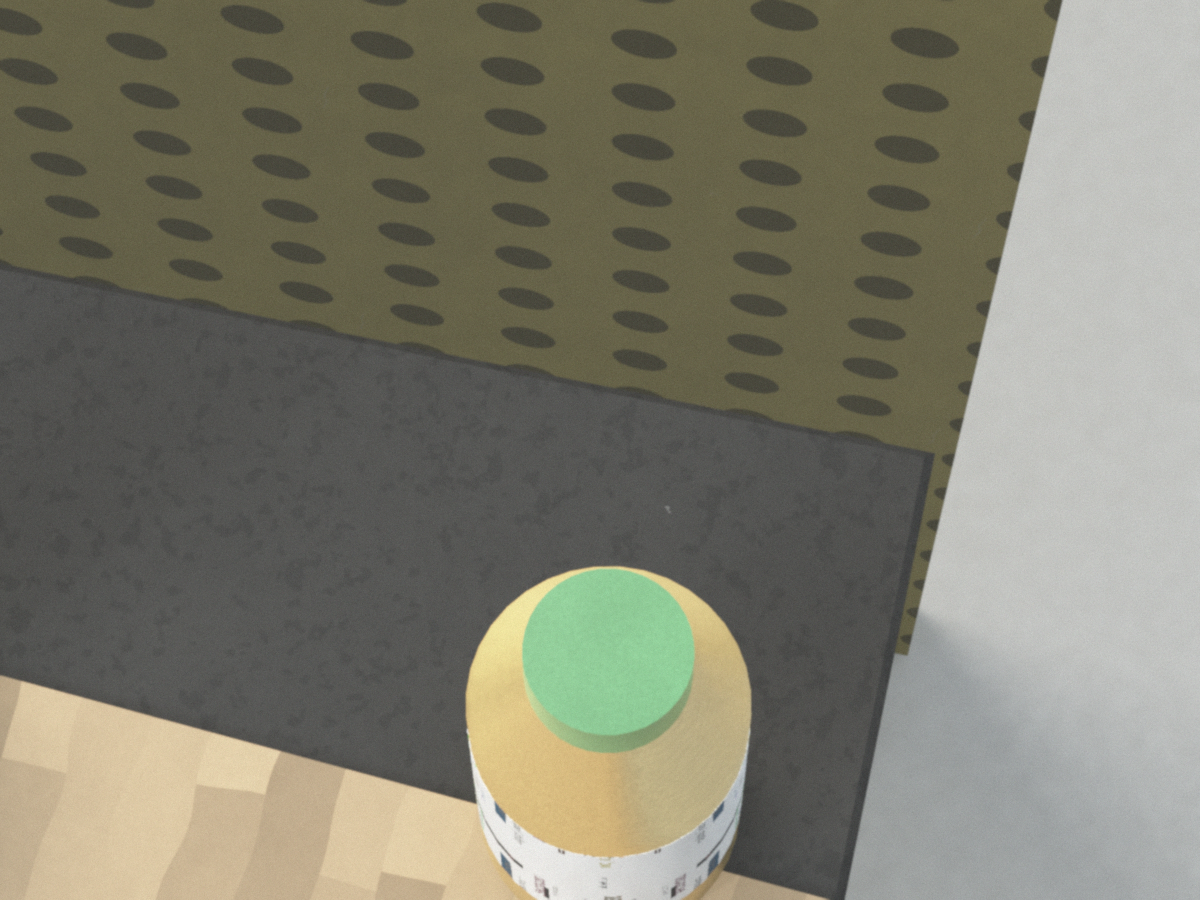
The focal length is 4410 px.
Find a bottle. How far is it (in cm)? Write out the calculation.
Position in the image: (608, 739)
Endpoints: (468, 733), (749, 733)
Apparent size = 749 - 468 = 281 px
Real size ≈ 5.1 cm
Depth = focal length × real size / apparent size = 4410 × 5.1 / 281 = 80.0 cm
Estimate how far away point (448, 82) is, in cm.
127.3
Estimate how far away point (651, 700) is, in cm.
76.3
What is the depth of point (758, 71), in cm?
121.7
